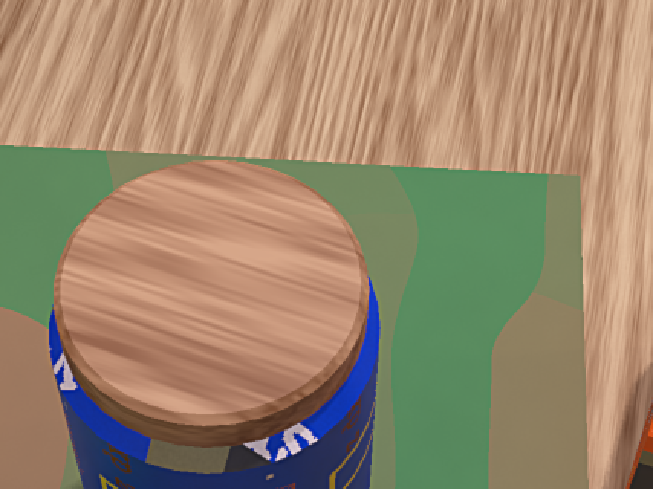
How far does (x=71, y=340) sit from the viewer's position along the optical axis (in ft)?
1.346

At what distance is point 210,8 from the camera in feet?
2.151

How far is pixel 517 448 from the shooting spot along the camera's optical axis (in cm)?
55.1

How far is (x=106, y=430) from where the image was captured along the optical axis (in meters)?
0.417

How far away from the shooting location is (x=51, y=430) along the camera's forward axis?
0.553 m

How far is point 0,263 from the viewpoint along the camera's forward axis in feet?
1.933

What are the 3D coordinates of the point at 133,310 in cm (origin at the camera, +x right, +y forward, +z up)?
(-4.6, 41.5, -1.6)

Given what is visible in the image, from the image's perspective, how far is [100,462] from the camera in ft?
1.420

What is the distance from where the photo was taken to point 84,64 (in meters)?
0.639

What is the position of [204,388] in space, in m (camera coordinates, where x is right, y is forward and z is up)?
(-0.029, 0.403, -0.034)

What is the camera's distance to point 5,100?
0.630 m
